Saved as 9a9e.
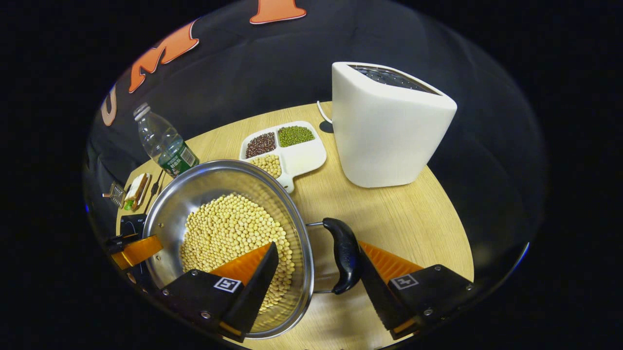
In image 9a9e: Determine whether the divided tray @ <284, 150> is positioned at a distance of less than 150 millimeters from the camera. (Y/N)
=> N
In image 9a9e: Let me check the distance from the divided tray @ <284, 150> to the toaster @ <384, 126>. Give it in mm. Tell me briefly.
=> Estimated: 168 millimeters.
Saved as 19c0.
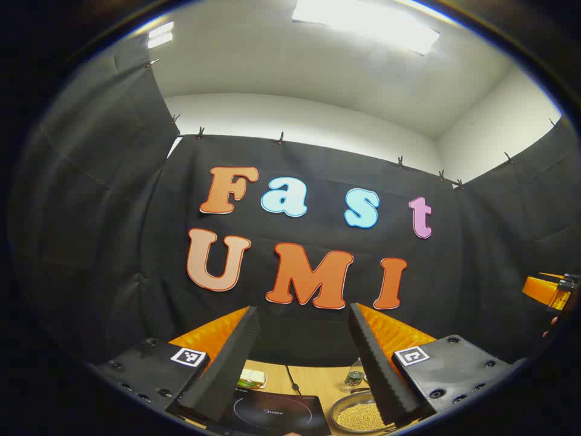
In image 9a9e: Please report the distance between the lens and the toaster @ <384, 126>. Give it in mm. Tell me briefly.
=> About 115 millimeters from the camera.
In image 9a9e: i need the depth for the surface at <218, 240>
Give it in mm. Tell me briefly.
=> It's about 173 millimeters away.
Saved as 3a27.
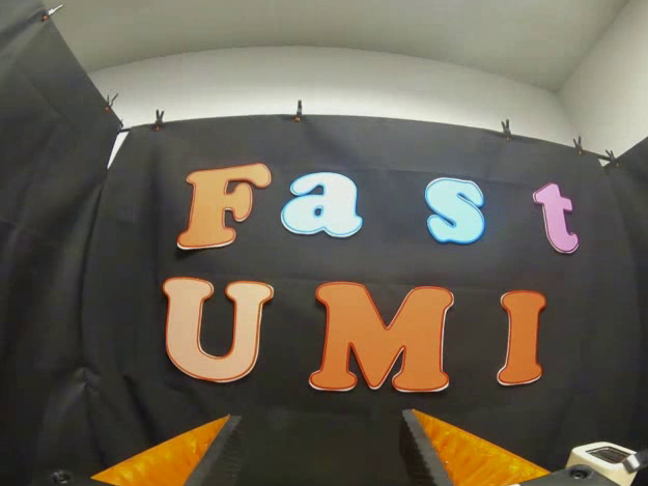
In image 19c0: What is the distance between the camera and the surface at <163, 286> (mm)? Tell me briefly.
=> Somewhere near 731 millimeters.
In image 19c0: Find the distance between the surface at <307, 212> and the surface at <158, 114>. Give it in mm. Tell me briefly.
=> About 974 millimeters.
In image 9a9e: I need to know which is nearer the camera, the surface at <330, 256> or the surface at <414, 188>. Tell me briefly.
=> The surface at <330, 256>.
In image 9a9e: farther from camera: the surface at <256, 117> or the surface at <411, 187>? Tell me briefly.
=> the surface at <256, 117>
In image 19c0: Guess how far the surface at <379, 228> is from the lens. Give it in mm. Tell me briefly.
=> Depth: 836 millimeters.
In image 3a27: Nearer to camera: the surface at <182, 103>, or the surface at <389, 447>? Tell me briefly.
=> The closer one is the surface at <389, 447>.
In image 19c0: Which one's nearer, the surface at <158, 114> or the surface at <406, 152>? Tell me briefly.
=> The surface at <158, 114> is the nearer one.
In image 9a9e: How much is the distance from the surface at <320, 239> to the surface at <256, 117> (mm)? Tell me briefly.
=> Roughly 374 millimeters.
